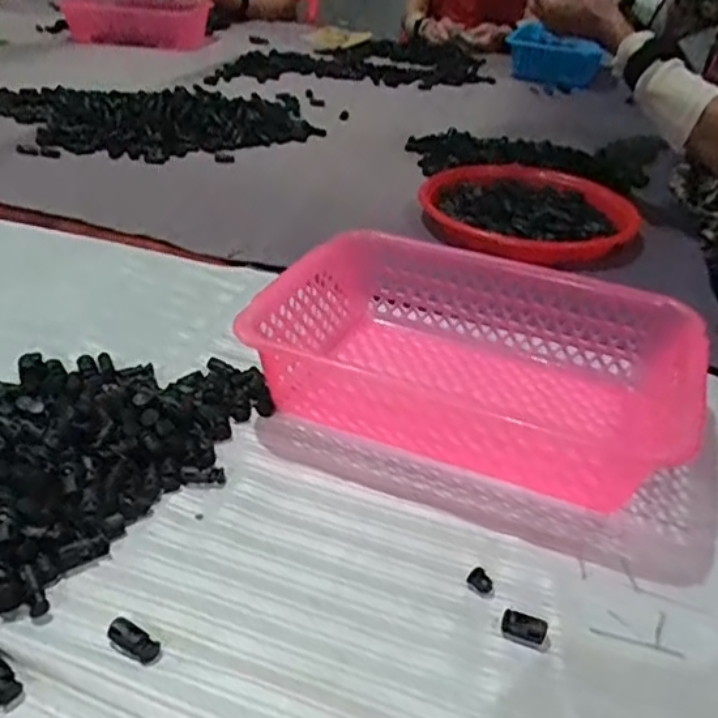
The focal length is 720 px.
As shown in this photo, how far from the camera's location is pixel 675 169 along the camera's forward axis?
662mm

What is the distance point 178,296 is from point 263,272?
3.19 inches

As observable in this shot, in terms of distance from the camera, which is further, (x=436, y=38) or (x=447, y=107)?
(x=436, y=38)

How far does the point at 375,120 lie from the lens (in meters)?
0.998

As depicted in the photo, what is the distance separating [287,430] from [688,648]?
10.92 inches

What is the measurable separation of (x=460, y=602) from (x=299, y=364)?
0.591 feet

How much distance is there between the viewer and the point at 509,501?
1.495 feet

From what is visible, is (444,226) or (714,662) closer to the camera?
(714,662)

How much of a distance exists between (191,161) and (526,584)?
71.1 cm

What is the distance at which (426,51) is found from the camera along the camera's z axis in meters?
1.212

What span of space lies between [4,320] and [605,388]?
0.496m

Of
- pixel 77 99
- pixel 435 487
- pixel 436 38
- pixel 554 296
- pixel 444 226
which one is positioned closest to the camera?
pixel 435 487

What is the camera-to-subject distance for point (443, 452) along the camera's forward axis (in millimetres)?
475

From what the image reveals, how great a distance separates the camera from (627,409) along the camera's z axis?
1.687ft

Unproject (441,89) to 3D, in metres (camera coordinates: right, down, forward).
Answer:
(0.122, -0.395, 1.062)

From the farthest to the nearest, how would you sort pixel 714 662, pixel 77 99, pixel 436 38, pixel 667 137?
pixel 436 38, pixel 77 99, pixel 667 137, pixel 714 662

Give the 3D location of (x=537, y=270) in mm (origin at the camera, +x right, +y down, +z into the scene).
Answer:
(133, -66, 540)

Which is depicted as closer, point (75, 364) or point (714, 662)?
point (714, 662)

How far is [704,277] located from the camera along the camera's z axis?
648mm

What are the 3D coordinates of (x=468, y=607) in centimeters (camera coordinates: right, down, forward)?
(5.9, 13.5, 39.2)

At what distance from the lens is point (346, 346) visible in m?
0.592

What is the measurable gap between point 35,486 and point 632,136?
59.6 cm

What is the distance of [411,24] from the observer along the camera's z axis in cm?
137.7
